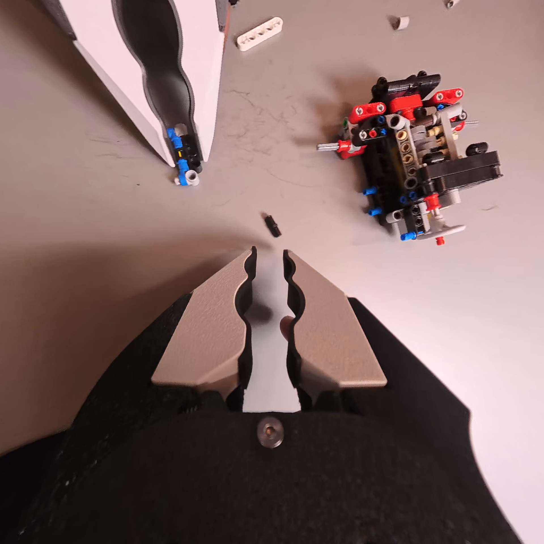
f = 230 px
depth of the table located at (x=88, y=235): 14.6 cm
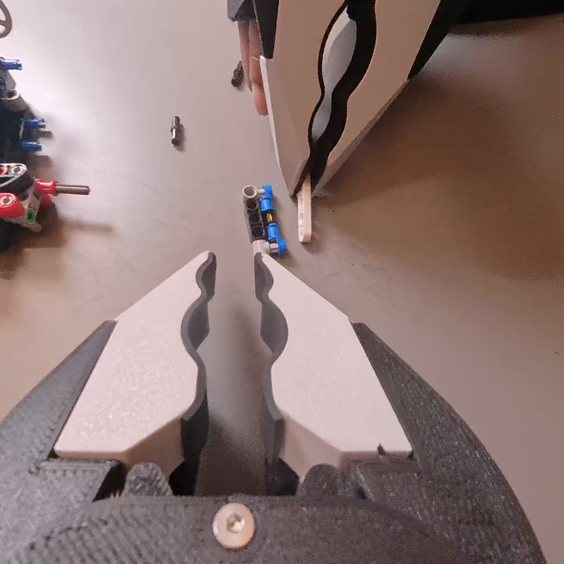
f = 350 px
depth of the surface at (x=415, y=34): 14.3 cm
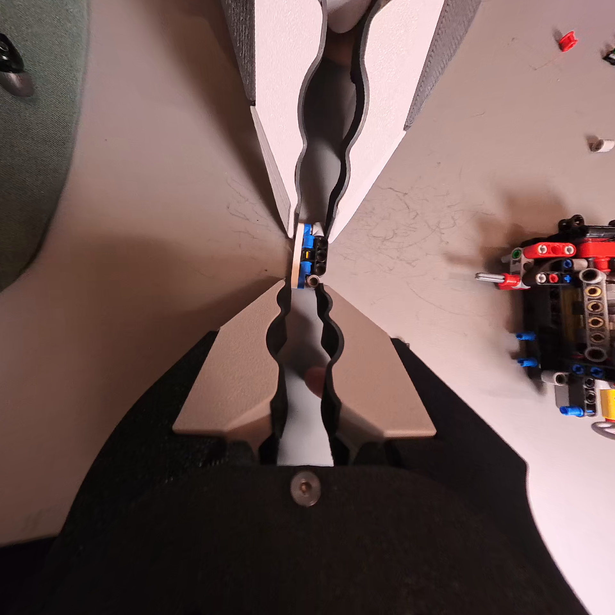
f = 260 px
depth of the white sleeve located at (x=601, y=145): 17.5 cm
